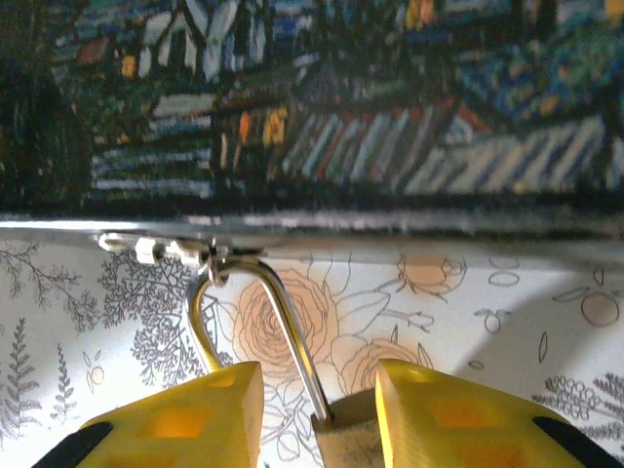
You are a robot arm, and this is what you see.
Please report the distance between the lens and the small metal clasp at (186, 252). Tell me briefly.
Estimated at 2.9 inches.
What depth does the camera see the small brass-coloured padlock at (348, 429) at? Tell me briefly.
Close to 4.0 inches.
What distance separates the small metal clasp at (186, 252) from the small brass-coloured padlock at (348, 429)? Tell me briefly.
Somewhere around 2.6 inches.
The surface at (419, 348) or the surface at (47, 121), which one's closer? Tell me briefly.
the surface at (47, 121)
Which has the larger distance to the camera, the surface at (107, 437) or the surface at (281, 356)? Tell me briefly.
The more distant is the surface at (281, 356).
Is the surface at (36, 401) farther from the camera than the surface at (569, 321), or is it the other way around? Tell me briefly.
The surface at (36, 401) lies farther out.
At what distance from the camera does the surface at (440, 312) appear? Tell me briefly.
I'd estimate 4.8 inches.
